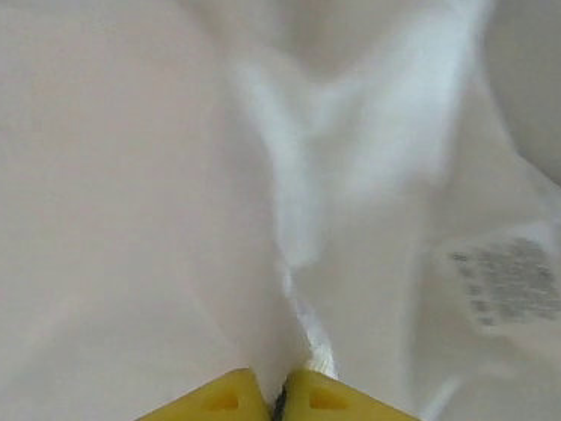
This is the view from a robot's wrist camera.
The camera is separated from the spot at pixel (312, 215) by 14.5 centimetres.
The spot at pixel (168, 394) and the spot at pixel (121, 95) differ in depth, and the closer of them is the spot at pixel (121, 95).
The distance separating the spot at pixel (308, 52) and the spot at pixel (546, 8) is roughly 5.9 centimetres.
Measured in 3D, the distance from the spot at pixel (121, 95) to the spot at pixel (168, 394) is 11.1 centimetres.
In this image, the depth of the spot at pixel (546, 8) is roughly 14.2 centimetres.
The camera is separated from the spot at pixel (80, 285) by 22.4 centimetres.
